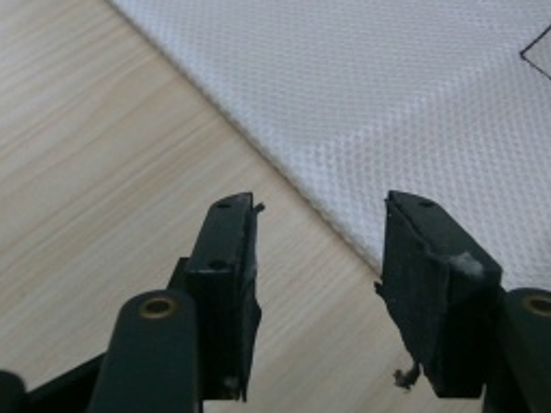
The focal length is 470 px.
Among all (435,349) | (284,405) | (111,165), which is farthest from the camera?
(111,165)

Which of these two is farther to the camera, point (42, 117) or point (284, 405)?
point (42, 117)

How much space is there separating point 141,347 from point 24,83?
0.614 ft

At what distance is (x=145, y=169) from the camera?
186 mm

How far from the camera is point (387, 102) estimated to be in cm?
20.4

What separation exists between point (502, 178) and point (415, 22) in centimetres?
9.3

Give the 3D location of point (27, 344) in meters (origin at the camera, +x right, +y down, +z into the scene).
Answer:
(-0.080, 0.045, 0.153)

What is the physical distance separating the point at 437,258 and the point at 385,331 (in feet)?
0.303

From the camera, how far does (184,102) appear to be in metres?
0.204

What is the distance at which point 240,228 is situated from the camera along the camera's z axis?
8.5cm

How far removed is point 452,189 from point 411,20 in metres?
0.098

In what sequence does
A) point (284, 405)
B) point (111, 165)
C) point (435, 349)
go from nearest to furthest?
1. point (435, 349)
2. point (284, 405)
3. point (111, 165)

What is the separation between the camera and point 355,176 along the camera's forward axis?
7.27 inches

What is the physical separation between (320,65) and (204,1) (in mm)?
72

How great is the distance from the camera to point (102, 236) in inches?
6.77

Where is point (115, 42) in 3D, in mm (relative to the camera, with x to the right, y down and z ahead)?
(-75, -78, 221)

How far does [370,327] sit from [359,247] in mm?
29

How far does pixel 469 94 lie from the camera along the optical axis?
207 millimetres

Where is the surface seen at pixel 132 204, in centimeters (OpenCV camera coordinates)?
(-5.4, -0.1, 17.9)

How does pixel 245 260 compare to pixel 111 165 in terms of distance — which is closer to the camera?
pixel 245 260

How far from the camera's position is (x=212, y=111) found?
0.202 meters

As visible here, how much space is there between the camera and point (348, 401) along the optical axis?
14.6cm

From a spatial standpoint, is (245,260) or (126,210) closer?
(245,260)
